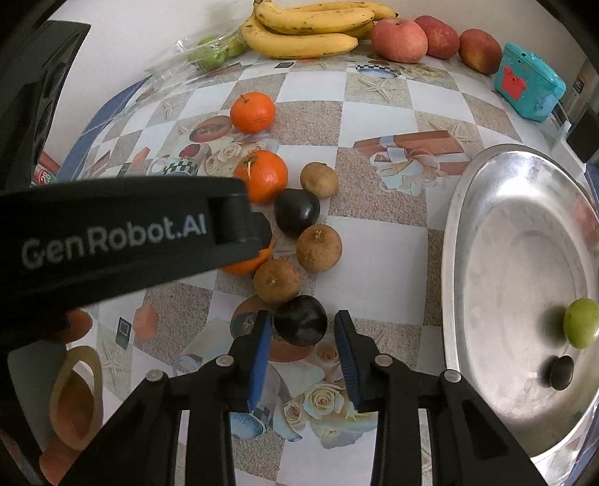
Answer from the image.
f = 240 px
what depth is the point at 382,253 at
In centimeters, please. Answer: Looks like 13.3 centimeters.
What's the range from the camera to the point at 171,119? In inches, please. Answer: Depth: 9.2 inches.
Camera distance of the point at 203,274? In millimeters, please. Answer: Roughly 149 millimeters from the viewpoint.
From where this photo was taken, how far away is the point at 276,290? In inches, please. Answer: Maybe 4.6 inches.
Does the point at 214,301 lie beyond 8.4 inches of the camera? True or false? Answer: false
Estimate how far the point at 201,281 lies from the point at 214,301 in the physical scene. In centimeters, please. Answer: approx 1.7 centimeters
